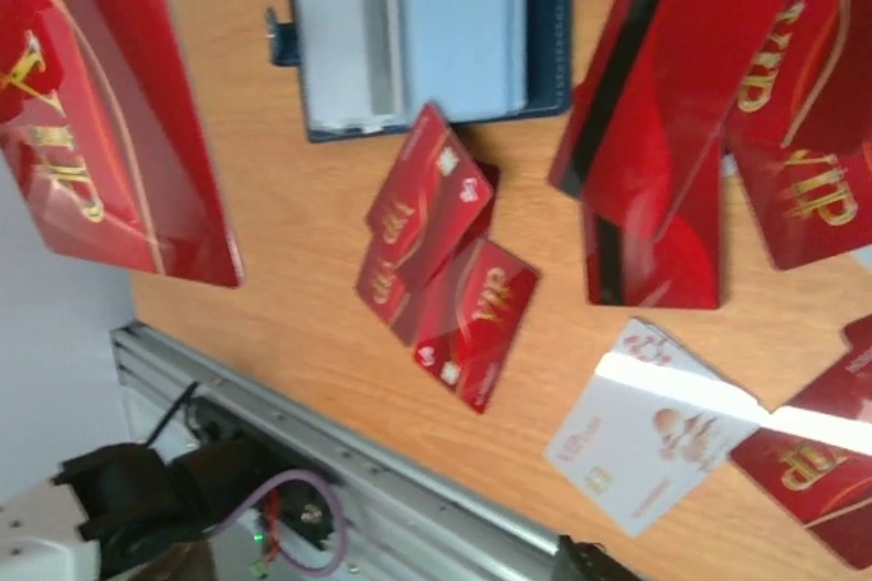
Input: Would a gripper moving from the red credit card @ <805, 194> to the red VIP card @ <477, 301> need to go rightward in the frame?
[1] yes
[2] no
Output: 2
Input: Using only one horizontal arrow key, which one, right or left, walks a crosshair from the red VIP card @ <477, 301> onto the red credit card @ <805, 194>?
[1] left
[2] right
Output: 2
